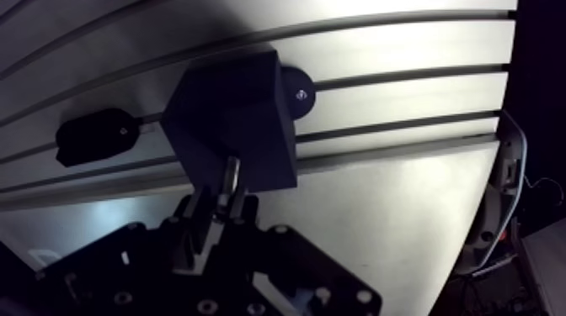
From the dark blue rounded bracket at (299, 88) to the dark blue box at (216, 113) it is 3 inches.
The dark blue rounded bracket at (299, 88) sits 9 inches from the camera.
